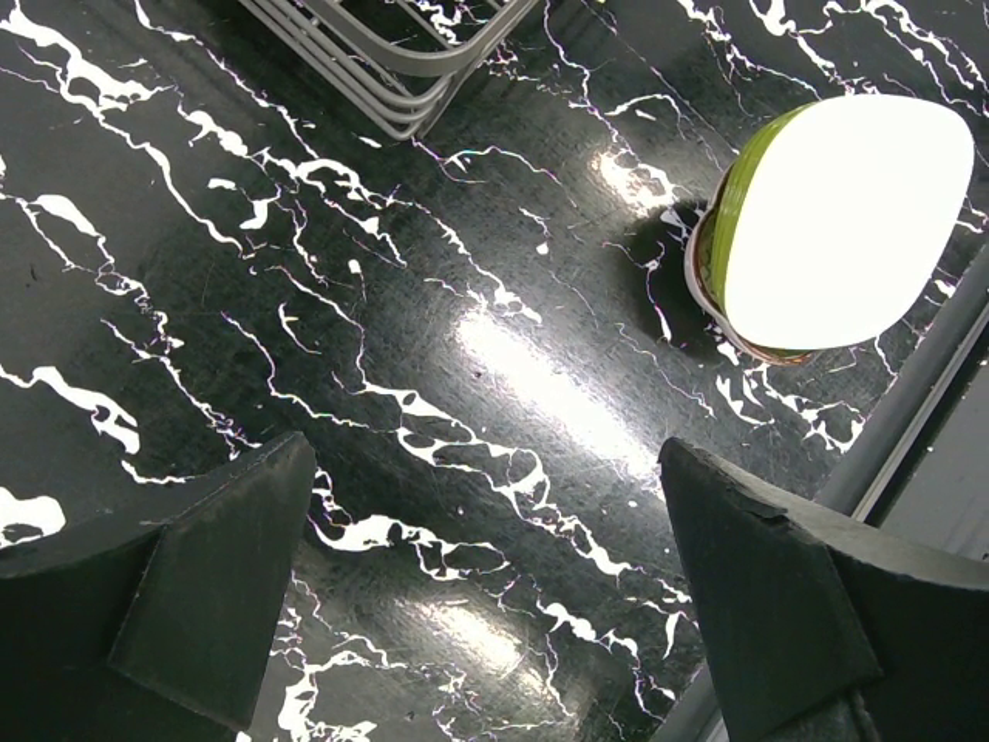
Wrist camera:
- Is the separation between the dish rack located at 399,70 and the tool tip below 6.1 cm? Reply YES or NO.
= NO.
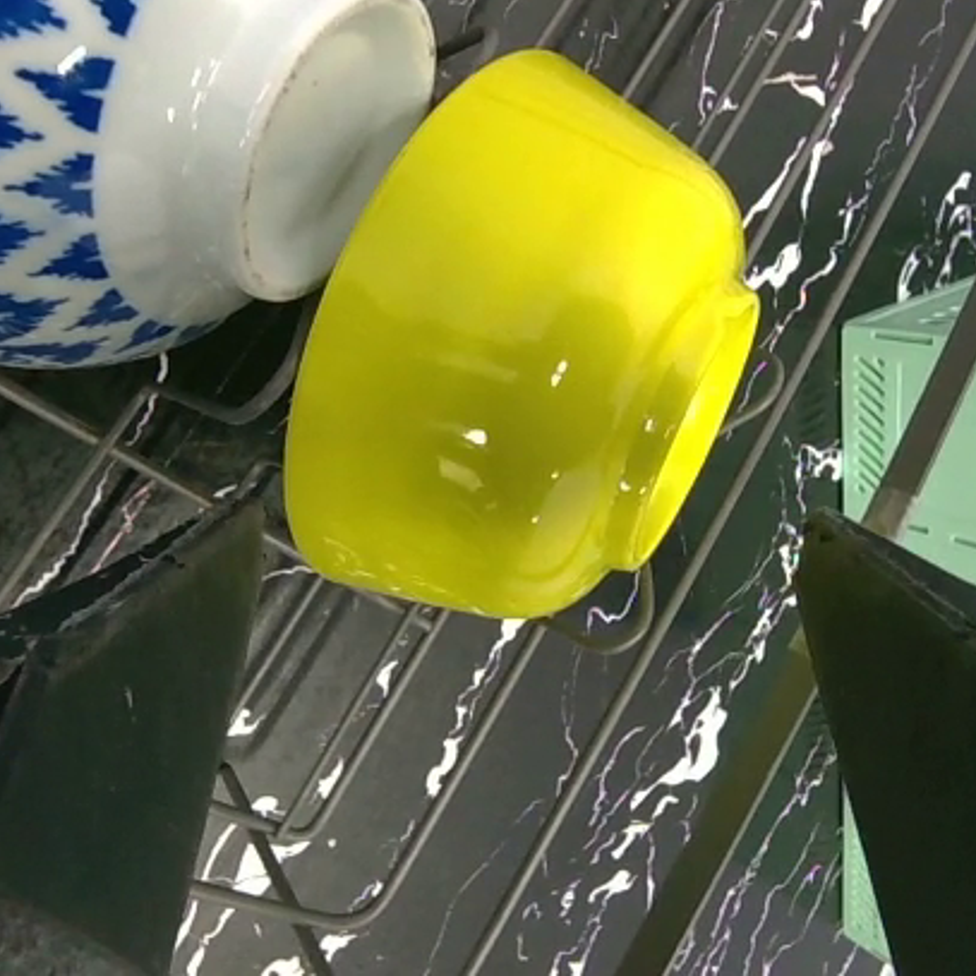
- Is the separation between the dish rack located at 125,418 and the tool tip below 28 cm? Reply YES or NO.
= YES.
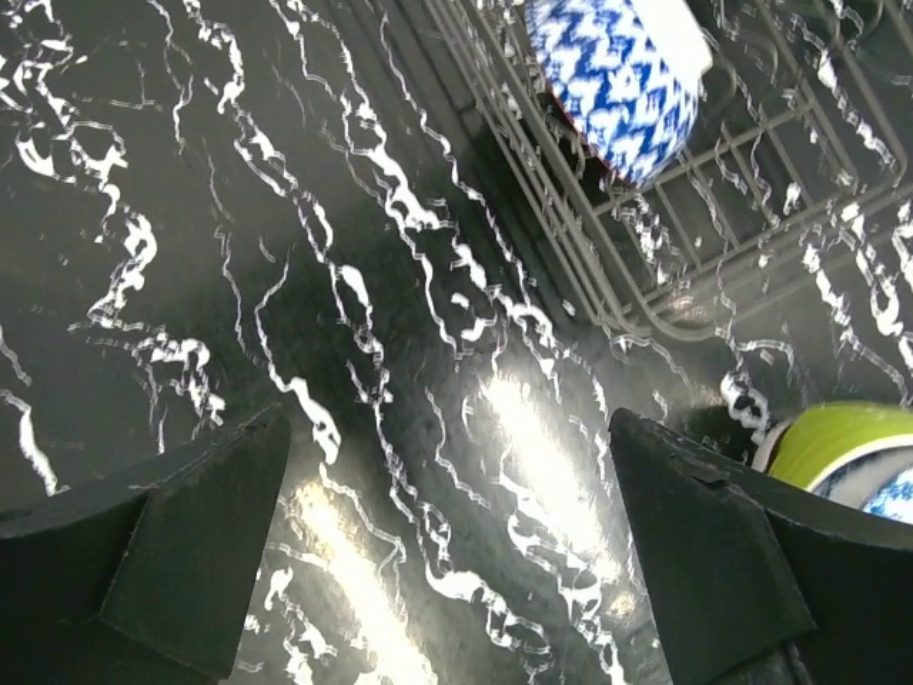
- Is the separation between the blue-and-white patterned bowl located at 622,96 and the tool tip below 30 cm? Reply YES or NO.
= YES.
